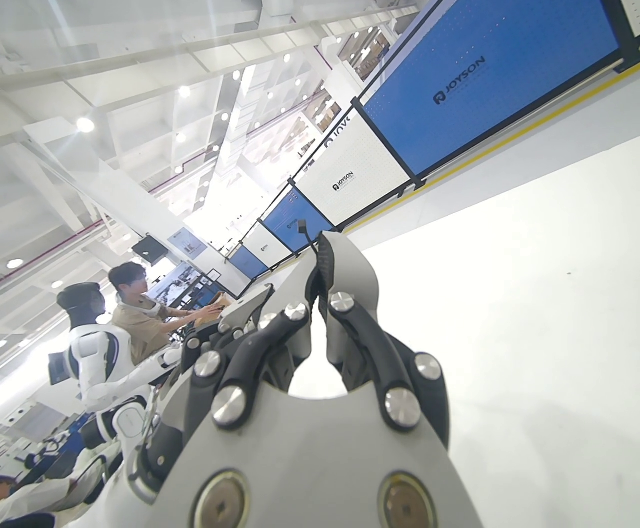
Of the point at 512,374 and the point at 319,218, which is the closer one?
the point at 512,374

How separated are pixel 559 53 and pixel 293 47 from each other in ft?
26.342

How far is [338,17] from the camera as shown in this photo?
8.196 m

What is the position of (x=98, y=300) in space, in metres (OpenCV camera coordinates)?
(-1.362, 0.298, 1.330)

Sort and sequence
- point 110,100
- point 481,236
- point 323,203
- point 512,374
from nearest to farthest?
point 512,374
point 481,236
point 323,203
point 110,100

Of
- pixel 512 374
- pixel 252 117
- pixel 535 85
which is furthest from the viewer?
pixel 252 117

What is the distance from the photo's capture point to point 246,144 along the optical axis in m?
7.803

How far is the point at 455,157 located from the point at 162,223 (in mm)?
5569

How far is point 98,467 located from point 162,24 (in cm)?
797.2

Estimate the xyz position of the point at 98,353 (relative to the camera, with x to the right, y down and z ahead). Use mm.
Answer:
(-1160, 523, 1130)

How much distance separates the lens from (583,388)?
7.16 inches

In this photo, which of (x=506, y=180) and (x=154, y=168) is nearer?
(x=506, y=180)

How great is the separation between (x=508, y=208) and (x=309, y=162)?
103.75 inches

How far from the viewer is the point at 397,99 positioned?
1.996 metres

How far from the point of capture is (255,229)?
399.9cm

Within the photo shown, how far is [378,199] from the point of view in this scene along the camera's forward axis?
9.000 ft

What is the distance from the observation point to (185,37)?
562.9 cm

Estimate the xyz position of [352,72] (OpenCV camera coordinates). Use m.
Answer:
(1.031, -6.468, 8.133)

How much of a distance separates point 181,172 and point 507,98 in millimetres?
8540

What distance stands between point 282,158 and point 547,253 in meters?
8.720

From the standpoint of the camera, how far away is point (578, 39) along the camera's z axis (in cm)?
139.3

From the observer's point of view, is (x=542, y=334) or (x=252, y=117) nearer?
(x=542, y=334)

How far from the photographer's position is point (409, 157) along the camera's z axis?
227.4 centimetres
